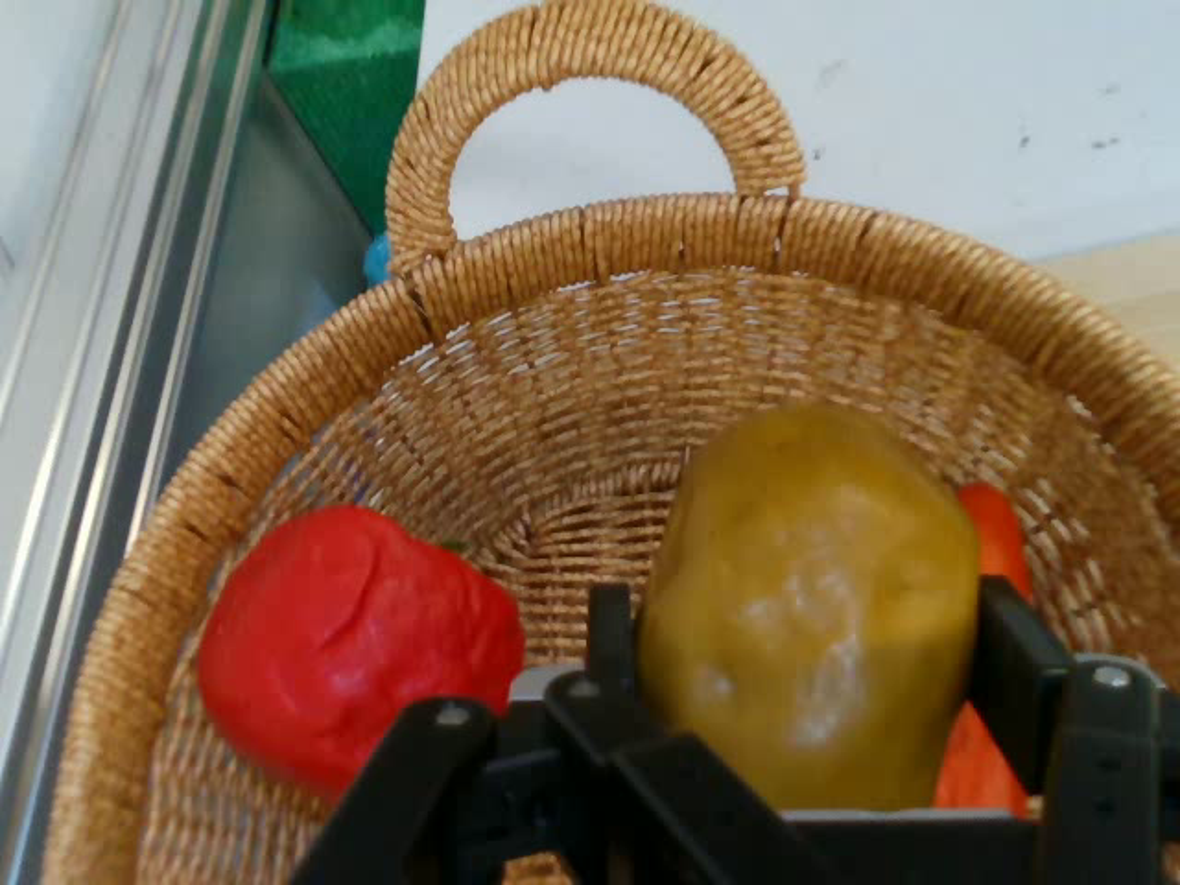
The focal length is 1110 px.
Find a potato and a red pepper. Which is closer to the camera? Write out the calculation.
Potato: at (812, 598), depth: about 15.3 cm
Red pepper: at (353, 646), depth: about 25.0 cm
Depths: 15.3 < 25.0
Closer: potato
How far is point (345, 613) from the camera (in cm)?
25.2
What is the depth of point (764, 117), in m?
0.26
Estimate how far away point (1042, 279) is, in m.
0.25
